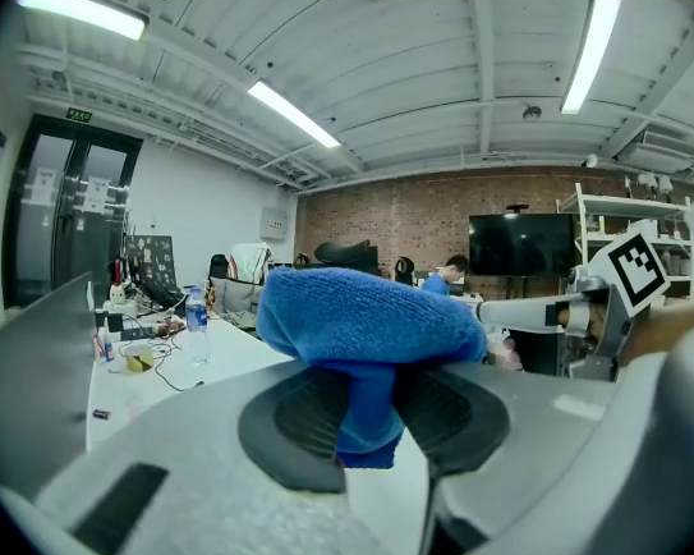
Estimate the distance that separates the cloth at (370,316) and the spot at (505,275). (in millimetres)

About 2541 mm, straight-line.

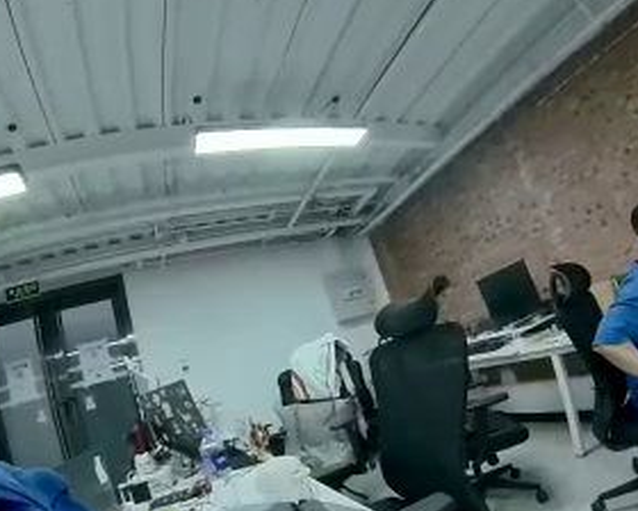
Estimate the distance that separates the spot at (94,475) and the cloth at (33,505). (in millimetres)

About 808 mm, straight-line.

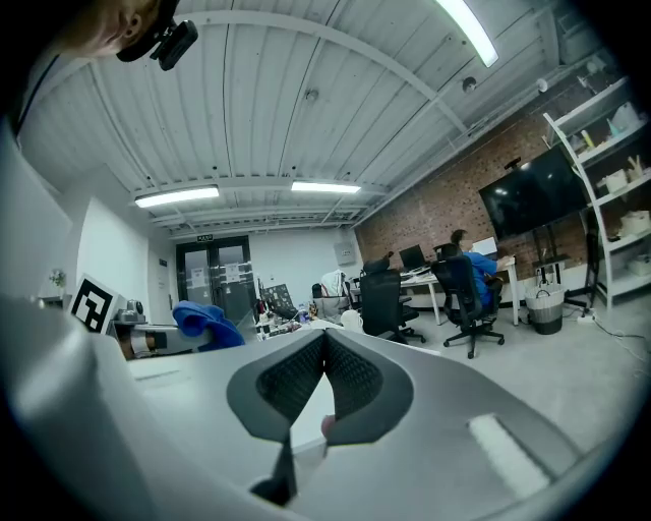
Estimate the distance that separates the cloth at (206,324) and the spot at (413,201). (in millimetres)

About 3522 mm, straight-line.

